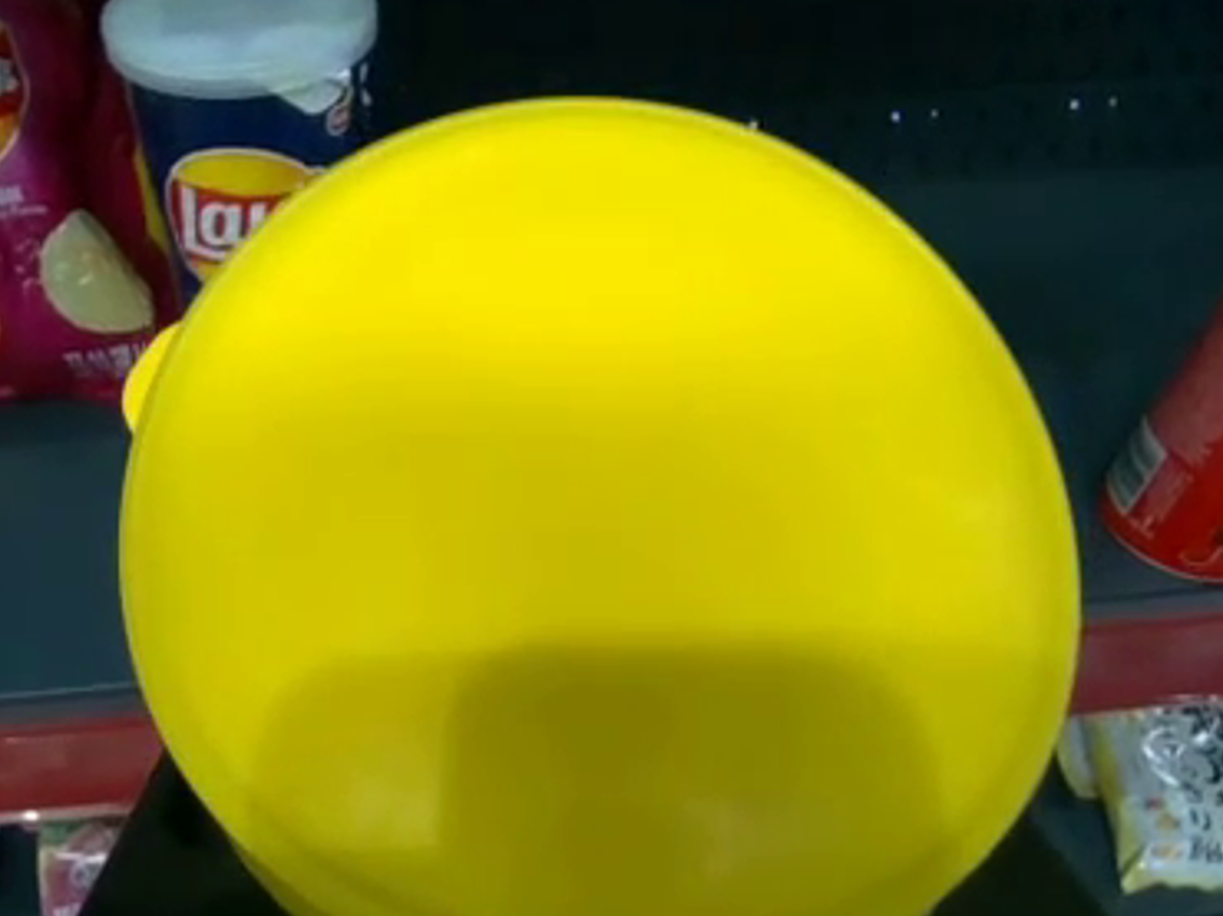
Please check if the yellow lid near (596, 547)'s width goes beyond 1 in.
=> yes
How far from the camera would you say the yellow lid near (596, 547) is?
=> ~6.8 cm
